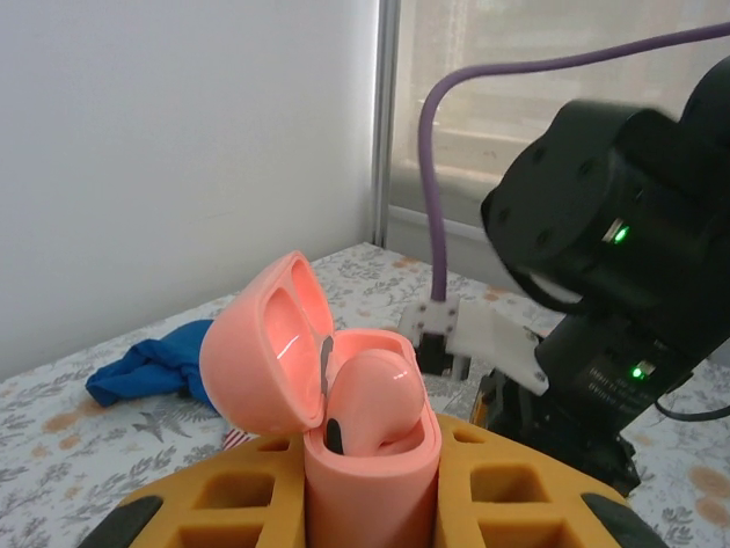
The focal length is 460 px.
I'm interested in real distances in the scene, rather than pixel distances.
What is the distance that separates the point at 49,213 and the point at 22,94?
0.142 meters

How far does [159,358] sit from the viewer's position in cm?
52.9

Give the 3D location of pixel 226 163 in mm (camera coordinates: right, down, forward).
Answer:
(-227, -180, 744)

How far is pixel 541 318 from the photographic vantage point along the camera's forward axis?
747mm

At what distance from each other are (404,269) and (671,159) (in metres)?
0.746

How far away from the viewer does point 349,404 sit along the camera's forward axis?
6.8 cm

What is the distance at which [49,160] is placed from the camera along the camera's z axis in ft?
1.821

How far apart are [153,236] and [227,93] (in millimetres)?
251

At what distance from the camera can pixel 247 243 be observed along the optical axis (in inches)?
32.47

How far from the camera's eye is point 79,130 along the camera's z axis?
56.9 cm

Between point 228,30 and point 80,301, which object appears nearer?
point 80,301

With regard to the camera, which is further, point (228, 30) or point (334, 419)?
point (228, 30)

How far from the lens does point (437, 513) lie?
0.222 ft

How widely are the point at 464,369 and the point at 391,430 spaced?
17.5 centimetres

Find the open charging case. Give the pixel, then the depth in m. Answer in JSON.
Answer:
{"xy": [371, 484], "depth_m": 0.062}

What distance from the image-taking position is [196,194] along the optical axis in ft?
2.358

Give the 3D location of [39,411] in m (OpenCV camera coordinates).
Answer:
(-0.367, 0.156, 0.506)

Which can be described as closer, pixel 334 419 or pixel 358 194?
pixel 334 419
